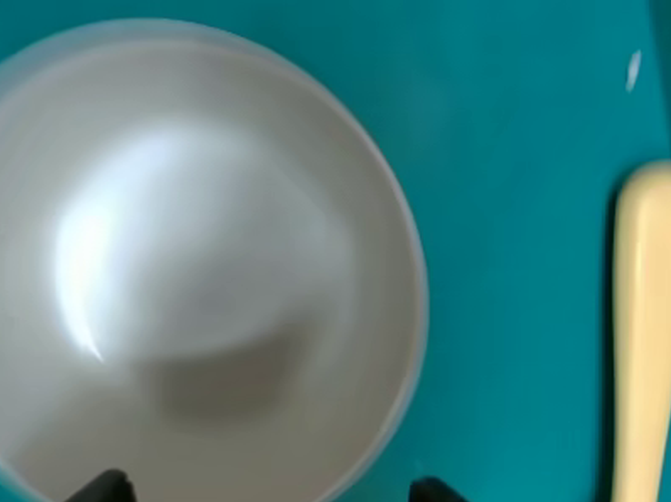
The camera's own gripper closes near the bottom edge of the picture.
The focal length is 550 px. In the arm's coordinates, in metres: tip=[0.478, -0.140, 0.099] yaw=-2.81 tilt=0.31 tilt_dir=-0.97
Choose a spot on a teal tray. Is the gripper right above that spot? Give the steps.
Teal tray: pixel (479, 83)
Spot straight below the gripper: (293, 367)
Gap right in the image ≈ 0.055 m
Gap up in the image ≈ 0.088 m
Image right, in the arm's axes = (cos(yaw), sin(yaw)) = (cos(-2.81), sin(-2.81)) = (-0.946, -0.326)
Image up, in the arm's axes = (-sin(yaw), cos(yaw)) = (0.326, -0.946)
Move = gap right × image right + gap up × image up = 0.055 × (-0.946, -0.326) + 0.088 × (0.326, -0.946) = (-0.023, -0.101) m
Target = tip + move = (0.478, -0.140) + (-0.023, -0.101) = (0.455, -0.241) m
Distance to move = √((-0.023)² + (-0.101)²) = 0.104 m
Lined up (within 0.02 m)? 0.104 ≥ 0.02, so no
